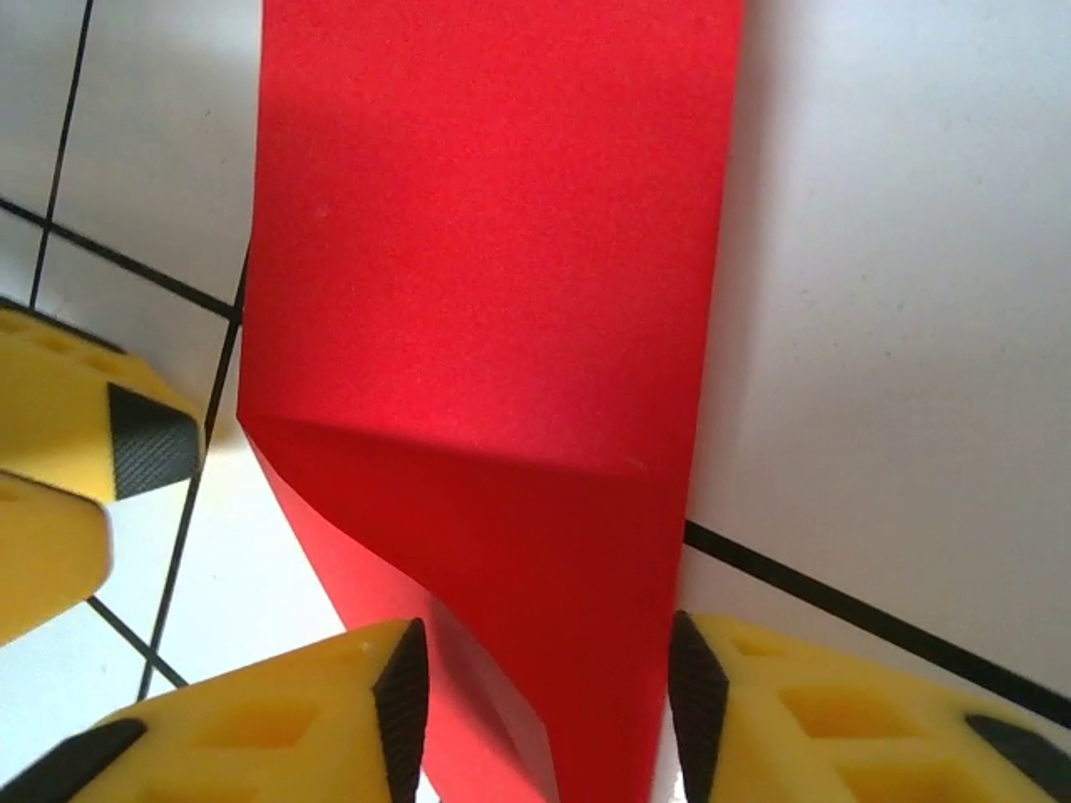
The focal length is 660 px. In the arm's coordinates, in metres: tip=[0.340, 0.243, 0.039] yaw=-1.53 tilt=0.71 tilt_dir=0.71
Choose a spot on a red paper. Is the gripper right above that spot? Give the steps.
Red paper: at (489, 176)
Spot straight below the gripper: (611, 616)
Error right in the picture: about -0.022 m
Error up in the picture: about 0.081 m
Picture right, in the arm's axes = (cos(yaw), sin(yaw)) = (cos(-1.53), sin(-1.53)) = (0.041, -0.999)
Picture up, in the arm's axes = (-sin(yaw), cos(yaw)) = (0.999, 0.041)
Move = error right * picture right + error up * picture up = -0.022 * (0.041, -0.999) + 0.081 * (0.999, 0.041) = (0.080, 0.025) m
Target = tip + move = (0.340, 0.243) + (0.080, 0.025) = (0.420, 0.268) m
Distance to move = sqrt(0.080^2 + 0.025^2) = 0.084 m
Lined up (within 0.02 m)? 0.084 >= 0.02, so no
